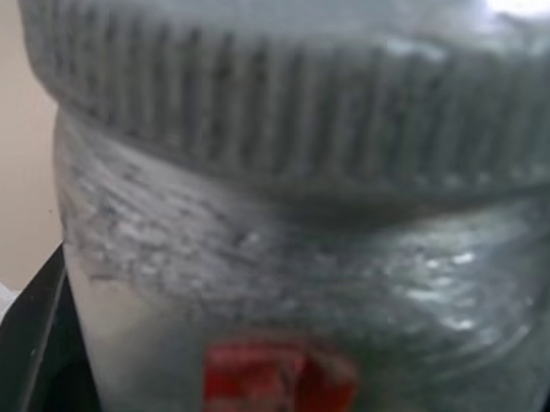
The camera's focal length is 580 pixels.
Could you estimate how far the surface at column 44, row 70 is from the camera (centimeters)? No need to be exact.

6 centimeters

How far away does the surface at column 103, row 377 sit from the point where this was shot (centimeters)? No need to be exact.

6 centimeters

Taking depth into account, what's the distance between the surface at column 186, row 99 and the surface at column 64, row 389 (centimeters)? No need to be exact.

4 centimeters

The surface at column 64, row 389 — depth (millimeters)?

62 millimeters

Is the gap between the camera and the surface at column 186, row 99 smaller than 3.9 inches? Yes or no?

yes

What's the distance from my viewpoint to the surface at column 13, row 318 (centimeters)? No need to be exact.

7 centimeters

